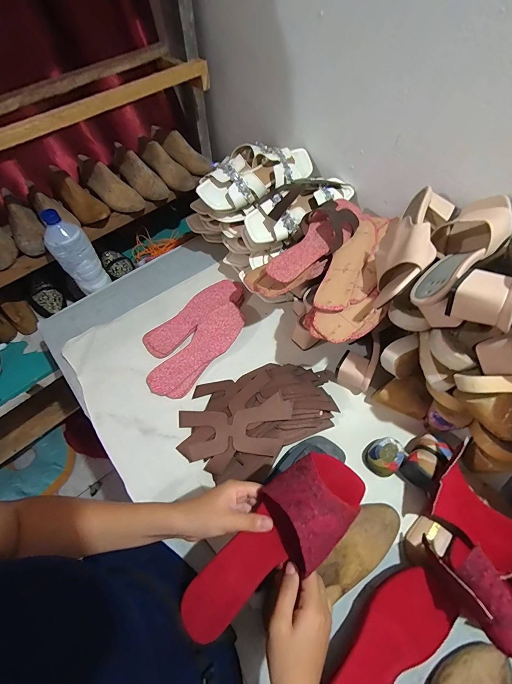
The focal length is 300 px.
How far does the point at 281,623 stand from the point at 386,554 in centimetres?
23.8

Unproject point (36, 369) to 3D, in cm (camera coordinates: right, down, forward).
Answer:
(-58.8, 7.4, 80.8)

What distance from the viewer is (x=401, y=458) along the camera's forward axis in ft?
1.62

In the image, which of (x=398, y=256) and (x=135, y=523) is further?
(x=398, y=256)

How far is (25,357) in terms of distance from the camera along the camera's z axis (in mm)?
833

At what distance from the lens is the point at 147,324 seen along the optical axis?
68.6cm

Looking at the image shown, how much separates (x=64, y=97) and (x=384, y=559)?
3.649 feet

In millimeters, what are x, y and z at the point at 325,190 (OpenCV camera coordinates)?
(144, -314, 627)

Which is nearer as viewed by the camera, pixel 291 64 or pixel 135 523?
pixel 135 523

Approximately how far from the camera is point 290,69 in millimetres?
647

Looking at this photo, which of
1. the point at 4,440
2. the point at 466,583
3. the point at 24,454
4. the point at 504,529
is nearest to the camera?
the point at 466,583

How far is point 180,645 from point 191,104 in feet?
3.60

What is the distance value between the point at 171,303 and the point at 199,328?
0.393 ft

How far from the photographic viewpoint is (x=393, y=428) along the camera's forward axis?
55.5 centimetres

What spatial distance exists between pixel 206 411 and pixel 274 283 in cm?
26.7

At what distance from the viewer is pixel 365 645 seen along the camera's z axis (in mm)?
369

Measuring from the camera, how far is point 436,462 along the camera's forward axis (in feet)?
1.53

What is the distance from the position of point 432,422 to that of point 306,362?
24.9cm

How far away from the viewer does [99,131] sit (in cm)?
83.0

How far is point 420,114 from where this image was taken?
51.6 centimetres

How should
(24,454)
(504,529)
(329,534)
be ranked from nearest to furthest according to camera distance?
1. (329,534)
2. (504,529)
3. (24,454)

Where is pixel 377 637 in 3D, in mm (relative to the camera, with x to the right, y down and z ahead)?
(150, 365, 374)

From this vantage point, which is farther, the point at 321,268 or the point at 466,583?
the point at 321,268
